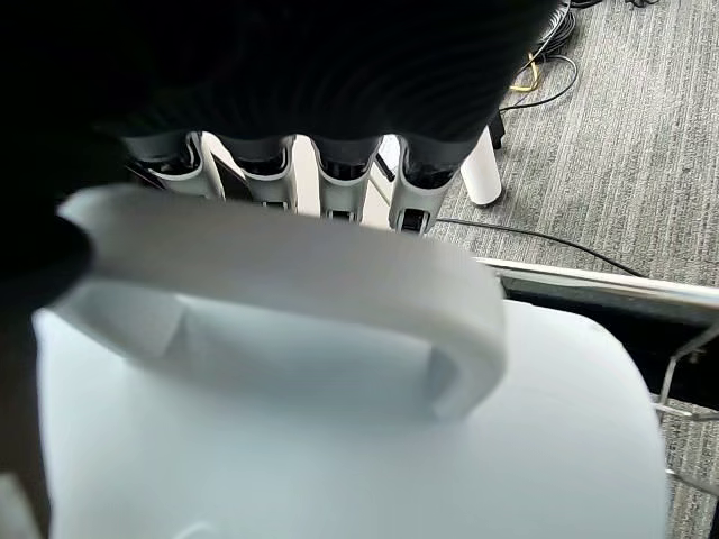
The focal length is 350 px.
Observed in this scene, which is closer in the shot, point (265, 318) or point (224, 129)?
point (224, 129)

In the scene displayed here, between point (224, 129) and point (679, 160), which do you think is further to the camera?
point (679, 160)

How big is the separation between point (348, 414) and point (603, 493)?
0.186 ft

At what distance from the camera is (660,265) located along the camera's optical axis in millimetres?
675

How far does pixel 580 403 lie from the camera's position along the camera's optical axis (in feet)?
0.277

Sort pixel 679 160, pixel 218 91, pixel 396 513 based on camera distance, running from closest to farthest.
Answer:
pixel 218 91
pixel 396 513
pixel 679 160

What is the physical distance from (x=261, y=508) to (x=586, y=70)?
112.6 cm

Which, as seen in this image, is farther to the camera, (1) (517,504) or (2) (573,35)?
(2) (573,35)

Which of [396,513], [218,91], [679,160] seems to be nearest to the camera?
[218,91]

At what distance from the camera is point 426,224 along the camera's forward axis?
108 millimetres

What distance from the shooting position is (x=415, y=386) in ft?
0.272

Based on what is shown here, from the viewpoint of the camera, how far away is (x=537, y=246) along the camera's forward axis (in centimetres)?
76.1

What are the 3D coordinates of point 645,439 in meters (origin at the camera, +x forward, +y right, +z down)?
(0.081, 0.069, 0.035)

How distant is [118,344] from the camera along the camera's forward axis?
0.268 ft

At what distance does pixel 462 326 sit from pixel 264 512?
0.061 m

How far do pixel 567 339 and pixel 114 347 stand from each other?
11.4cm

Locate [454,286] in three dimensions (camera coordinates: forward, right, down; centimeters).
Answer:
(6.1, 1.9, 0.0)

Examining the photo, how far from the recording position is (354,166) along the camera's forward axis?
0.085 m

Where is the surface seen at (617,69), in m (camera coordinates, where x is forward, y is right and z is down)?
(0.820, 0.638, -0.510)

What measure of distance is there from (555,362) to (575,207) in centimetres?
82.7

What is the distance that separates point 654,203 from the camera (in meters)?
0.712

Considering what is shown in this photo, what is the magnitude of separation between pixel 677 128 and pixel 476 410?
3.305 ft

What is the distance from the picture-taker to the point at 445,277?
61mm
